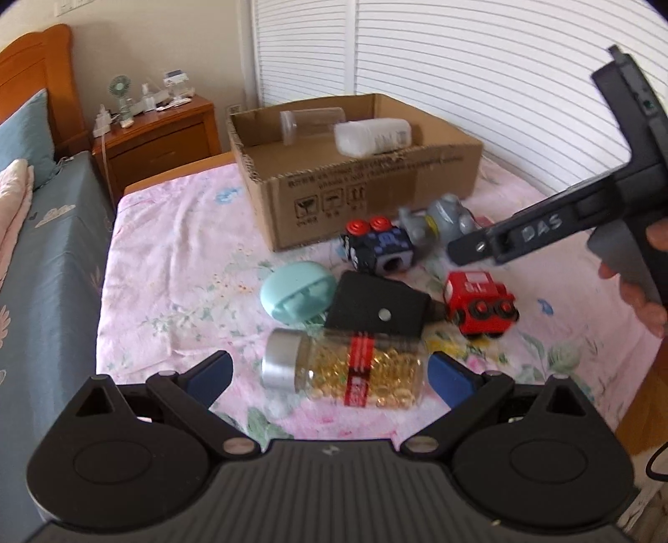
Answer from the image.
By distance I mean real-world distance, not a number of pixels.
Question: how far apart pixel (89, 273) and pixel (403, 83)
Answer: 83.1 cm

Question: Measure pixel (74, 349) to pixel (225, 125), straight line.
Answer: 138.0 cm

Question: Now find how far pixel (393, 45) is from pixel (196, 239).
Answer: 65.4 cm

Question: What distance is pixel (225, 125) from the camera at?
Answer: 137.2 cm

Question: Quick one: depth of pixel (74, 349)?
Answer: 32.5 cm

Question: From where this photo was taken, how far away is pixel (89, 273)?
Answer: 51.3 cm

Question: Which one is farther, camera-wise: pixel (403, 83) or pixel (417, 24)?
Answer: Pixel (403, 83)

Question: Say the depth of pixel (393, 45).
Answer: 57.6 cm

